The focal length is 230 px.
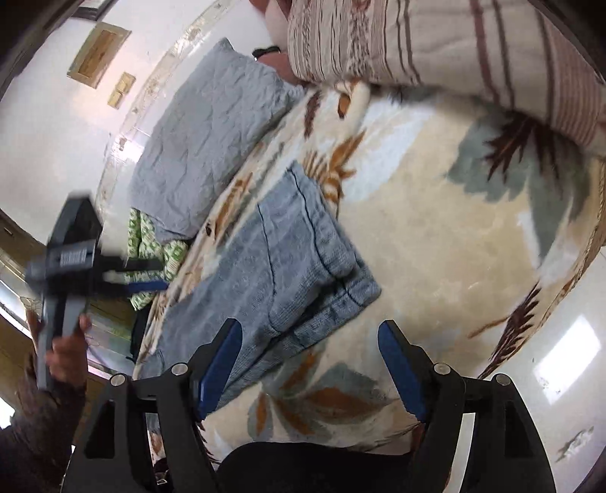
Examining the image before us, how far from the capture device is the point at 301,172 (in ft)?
0.701

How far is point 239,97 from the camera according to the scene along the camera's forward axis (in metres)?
0.510

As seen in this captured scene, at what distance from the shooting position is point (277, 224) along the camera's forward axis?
7.86 inches

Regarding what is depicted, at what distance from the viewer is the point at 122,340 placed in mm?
928

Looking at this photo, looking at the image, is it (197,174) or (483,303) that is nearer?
(483,303)

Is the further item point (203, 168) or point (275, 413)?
point (203, 168)

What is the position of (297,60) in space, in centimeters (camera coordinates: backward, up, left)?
(-41.7, 48.6, 2.6)

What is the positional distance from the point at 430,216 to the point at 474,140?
0.065 meters

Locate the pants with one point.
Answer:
[277, 273]

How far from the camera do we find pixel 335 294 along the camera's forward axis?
0.144 m

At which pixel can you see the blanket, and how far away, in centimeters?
[436, 235], 11.9 centimeters

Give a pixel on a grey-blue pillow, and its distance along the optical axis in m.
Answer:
(205, 129), 0.546 m

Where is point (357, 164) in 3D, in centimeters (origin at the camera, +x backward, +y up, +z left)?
(-18.8, 8.2, -4.3)

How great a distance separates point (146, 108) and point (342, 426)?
3.950 feet

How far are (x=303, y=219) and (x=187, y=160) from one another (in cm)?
60.2

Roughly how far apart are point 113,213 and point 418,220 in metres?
1.404

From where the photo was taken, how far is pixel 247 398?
179 mm

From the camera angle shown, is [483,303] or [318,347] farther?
[318,347]

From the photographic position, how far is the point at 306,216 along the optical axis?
0.555 ft

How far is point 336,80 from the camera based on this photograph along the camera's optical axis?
0.961 feet
